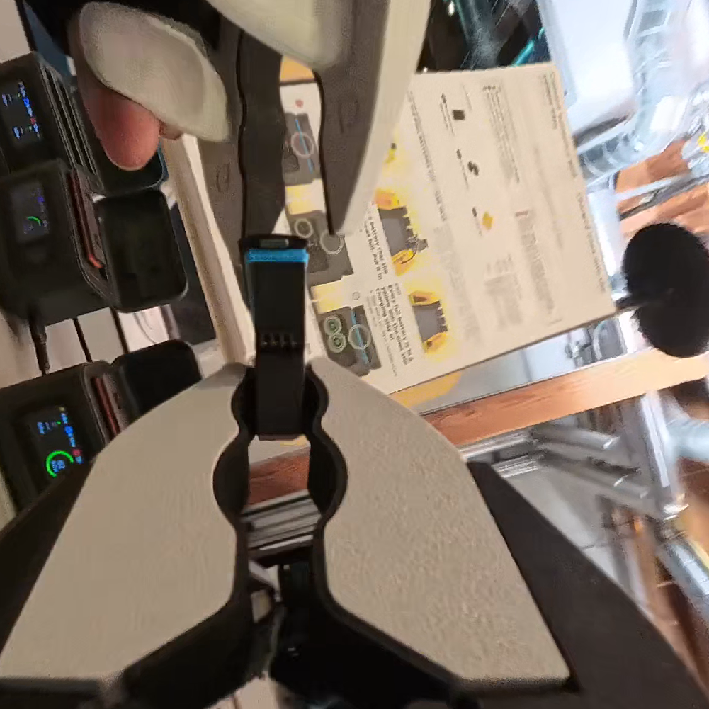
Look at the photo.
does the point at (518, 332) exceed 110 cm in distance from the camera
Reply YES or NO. NO.
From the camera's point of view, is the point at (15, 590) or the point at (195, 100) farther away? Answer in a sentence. The farther one is the point at (195, 100).
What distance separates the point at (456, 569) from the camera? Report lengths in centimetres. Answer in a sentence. I'd say 7.6 cm.
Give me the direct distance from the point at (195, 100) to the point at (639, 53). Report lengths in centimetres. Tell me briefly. About 322.6 cm, straight-line.
